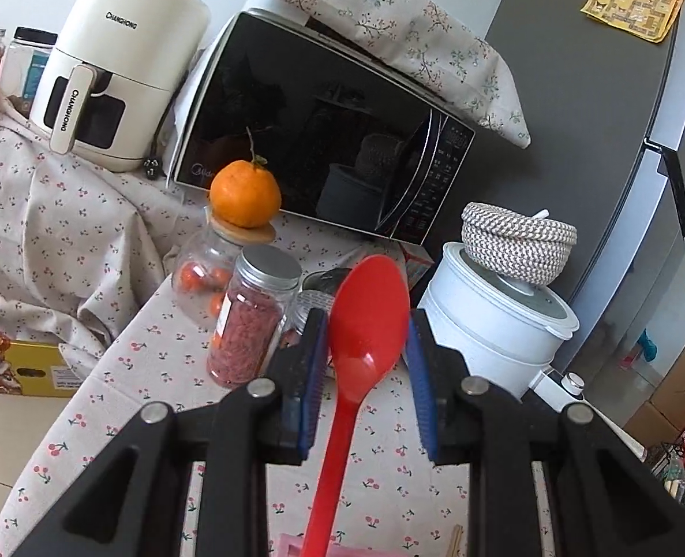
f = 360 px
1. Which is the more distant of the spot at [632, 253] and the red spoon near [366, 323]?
the spot at [632, 253]
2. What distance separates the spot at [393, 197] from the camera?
approximately 57 cm
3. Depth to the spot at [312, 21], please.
approximately 36 cm
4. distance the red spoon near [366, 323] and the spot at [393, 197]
approximately 48 cm
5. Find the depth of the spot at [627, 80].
approximately 44 cm
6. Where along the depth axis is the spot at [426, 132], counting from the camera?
approximately 52 cm
